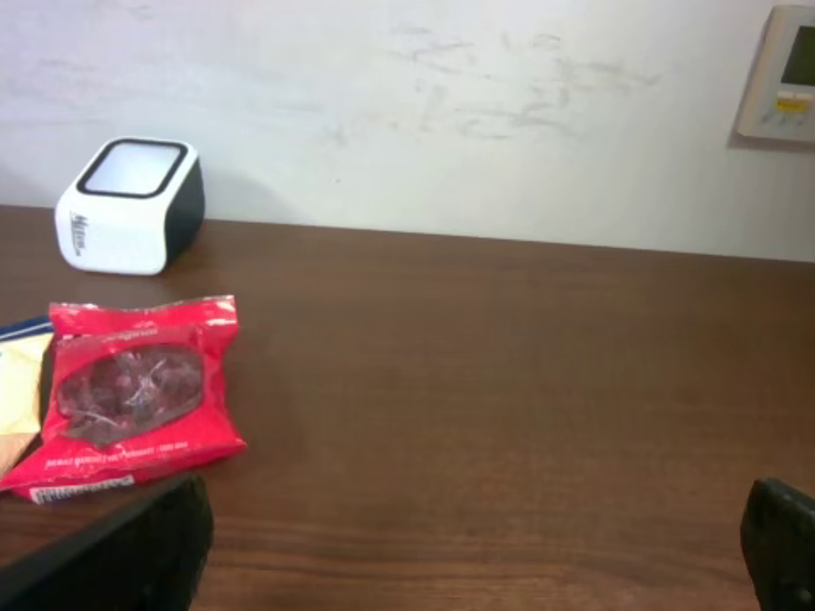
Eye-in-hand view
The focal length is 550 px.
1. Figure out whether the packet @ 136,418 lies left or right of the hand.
left
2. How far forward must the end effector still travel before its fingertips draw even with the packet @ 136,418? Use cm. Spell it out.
seventeen centimetres
